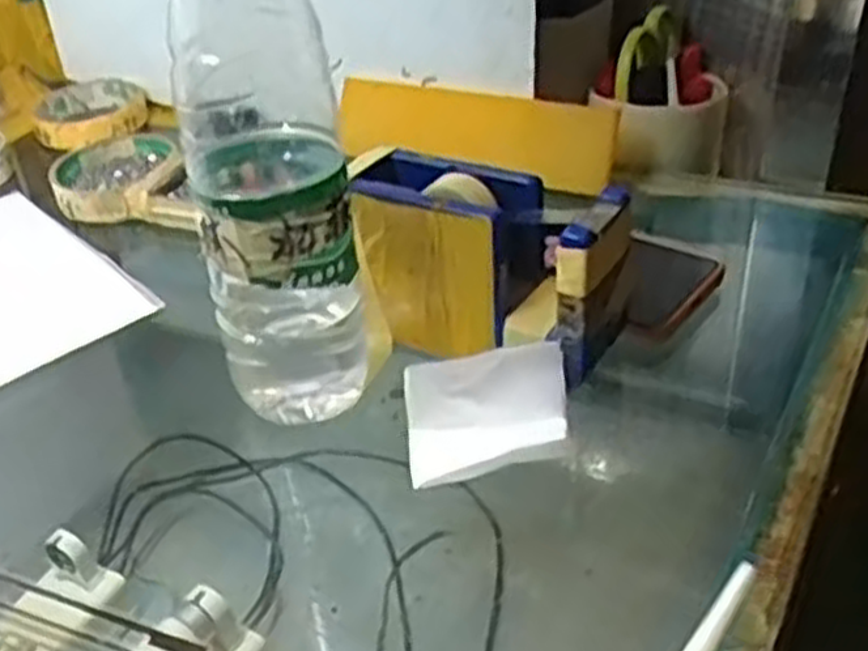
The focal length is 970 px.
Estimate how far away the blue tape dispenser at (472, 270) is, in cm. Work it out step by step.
Opposite edges: (359, 254), (630, 254)
Actual size ≈ 12.2 cm
Apparent size = 630 − 359 = 271 px
Depth = focal length × actual size / apparent size = 970 × 12.2 / 271 = 43.7 cm
